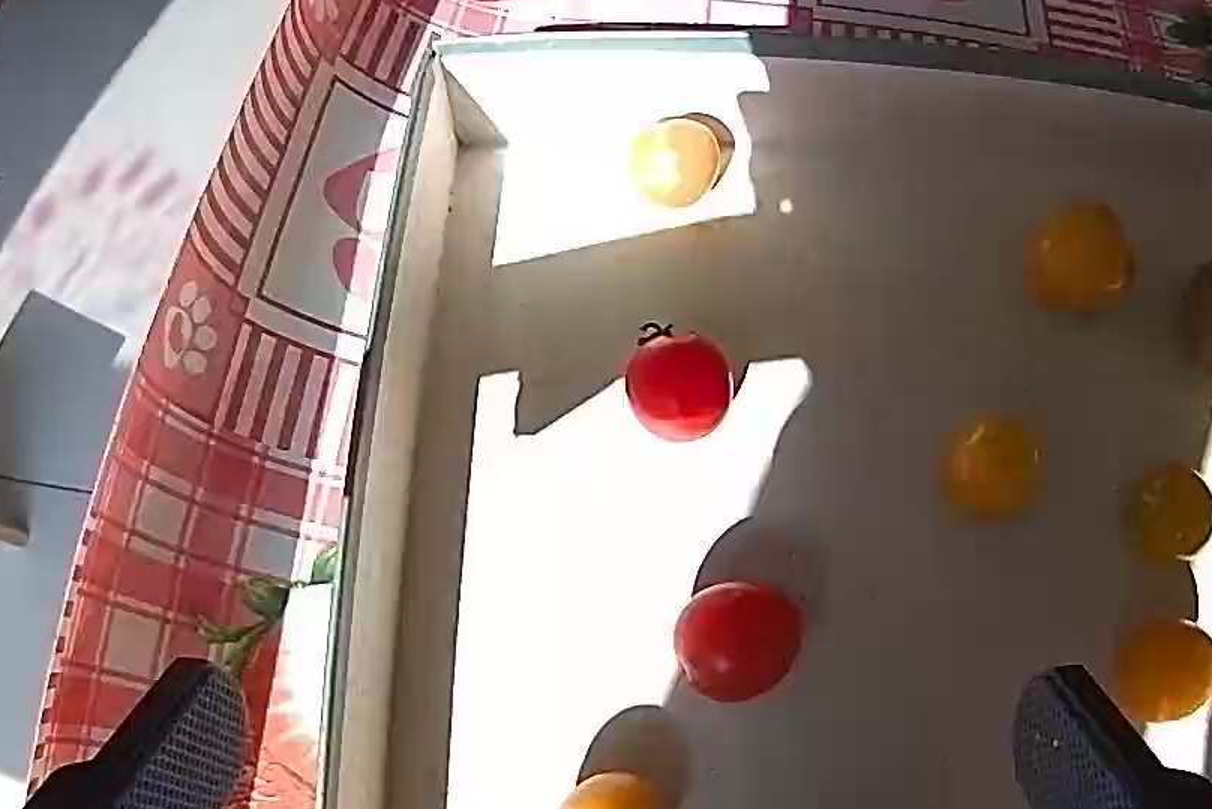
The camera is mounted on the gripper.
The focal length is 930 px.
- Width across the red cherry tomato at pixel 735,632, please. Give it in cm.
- 2.4 cm
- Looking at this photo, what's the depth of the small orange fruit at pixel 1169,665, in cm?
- 15.6 cm
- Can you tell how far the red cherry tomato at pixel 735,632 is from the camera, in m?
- 0.162 m
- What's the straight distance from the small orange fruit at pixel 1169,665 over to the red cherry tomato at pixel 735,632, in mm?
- 90 mm
